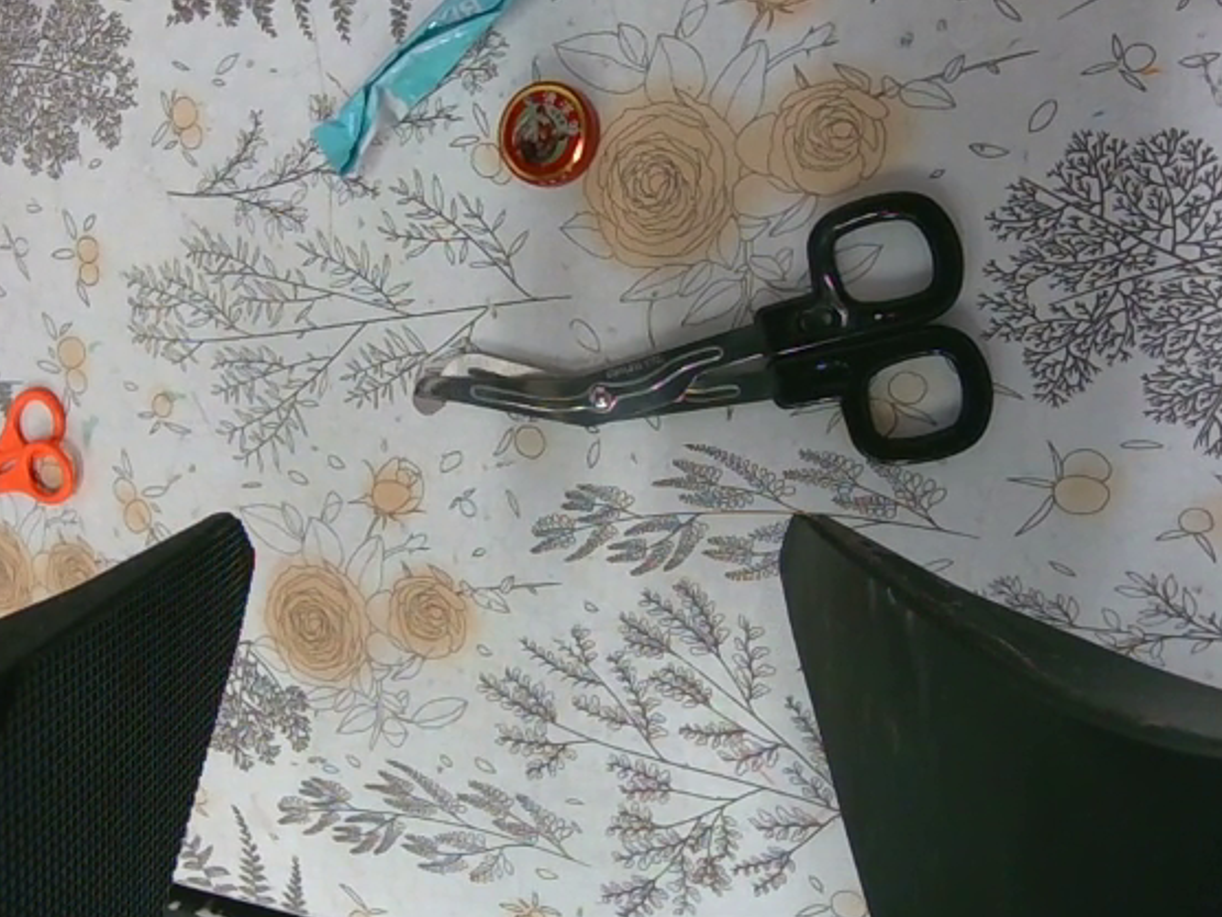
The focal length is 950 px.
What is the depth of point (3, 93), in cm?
32.2
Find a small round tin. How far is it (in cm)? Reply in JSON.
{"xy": [548, 128], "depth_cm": 24.0}
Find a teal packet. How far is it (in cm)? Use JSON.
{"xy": [438, 45], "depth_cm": 24.4}
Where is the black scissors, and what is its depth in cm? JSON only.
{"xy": [825, 341], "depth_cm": 22.4}
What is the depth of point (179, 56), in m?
0.291
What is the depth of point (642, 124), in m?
0.238
